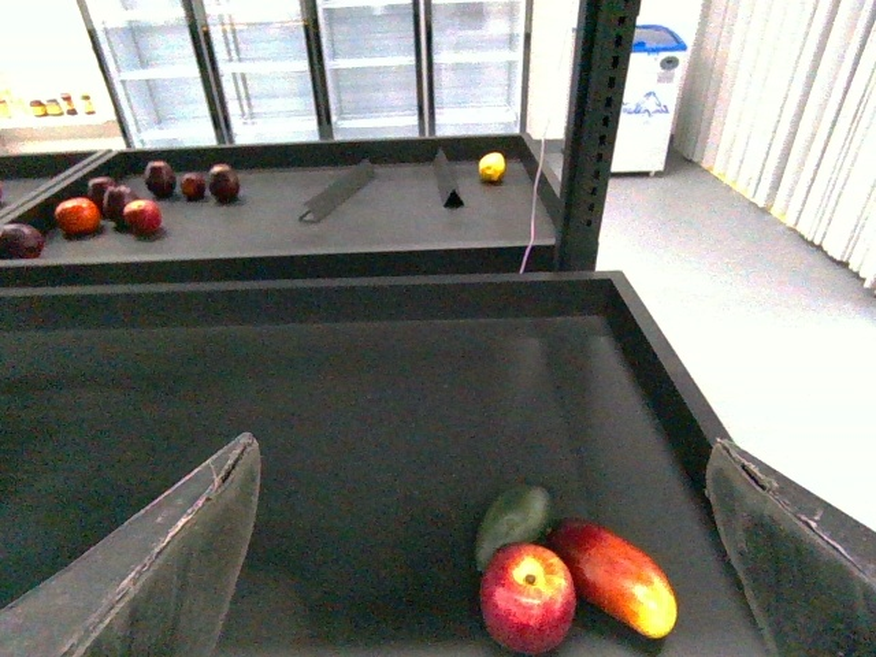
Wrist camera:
is the gripper right of the red-orange fruit at [616, 576] -> No
Tell me which way, left or right, the TCP should go for the avocado at [513, 523]. -> Right
side-to-side offset of the apple at [527, 597] from fingertips
A rough figure will do. Spell it out. -> Six centimetres right
If the hand keeps moving straight where it points, how far until the fingertips are level with the avocado at [513, 523]? A rough figure will do. Spell it out. -> Twenty-eight centimetres
What forward distance along the gripper's pointing direction separates the fingertips from the red-orange fruit at [616, 576]? A rough figure will do. Spell it out. -> Twenty-two centimetres
